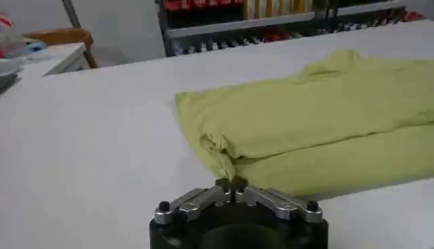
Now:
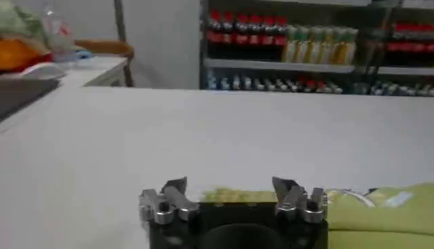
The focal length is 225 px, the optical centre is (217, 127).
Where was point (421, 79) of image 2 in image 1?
[378, 14]
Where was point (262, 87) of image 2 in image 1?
[230, 47]
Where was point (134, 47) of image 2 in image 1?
[90, 31]
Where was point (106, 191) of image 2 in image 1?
[89, 159]
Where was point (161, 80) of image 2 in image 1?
[128, 62]
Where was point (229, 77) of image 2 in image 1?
[195, 45]
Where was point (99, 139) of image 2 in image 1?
[72, 120]
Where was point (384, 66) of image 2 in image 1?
[342, 7]
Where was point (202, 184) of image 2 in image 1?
[176, 136]
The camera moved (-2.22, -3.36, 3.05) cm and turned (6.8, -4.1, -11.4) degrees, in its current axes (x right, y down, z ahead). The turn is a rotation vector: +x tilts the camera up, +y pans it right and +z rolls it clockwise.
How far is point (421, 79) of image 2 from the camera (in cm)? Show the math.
In image 1: (378, 14)
Lens distortion: small
Corrected for the turn = (378, 14) rotated by (-6.8, 4.1, 11.4) degrees = (413, 75)
Shift in x = 413 − 421 = -8 px, too small to triangulate
Depth by eye ≈ 159.0 cm
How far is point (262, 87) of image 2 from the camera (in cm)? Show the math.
In image 1: (230, 47)
Lens distortion: small
Corrected for the turn = (230, 47) rotated by (-6.8, 4.1, 11.4) degrees = (258, 81)
Shift in y = 81 − 87 = -6 px, too small to triangulate
Depth by eye ≈ 137.6 cm
